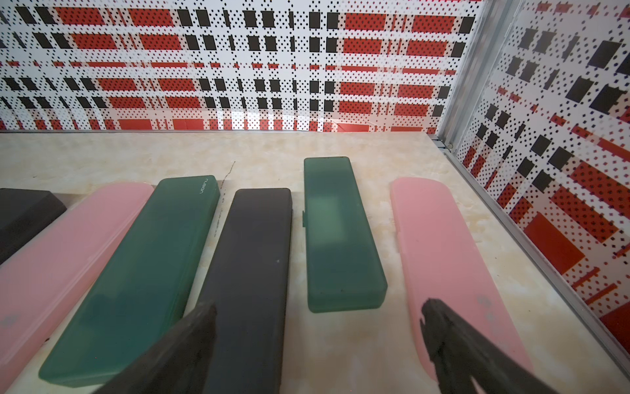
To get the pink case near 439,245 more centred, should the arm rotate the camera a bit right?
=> yes
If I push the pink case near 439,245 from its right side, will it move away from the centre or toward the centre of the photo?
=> toward the centre
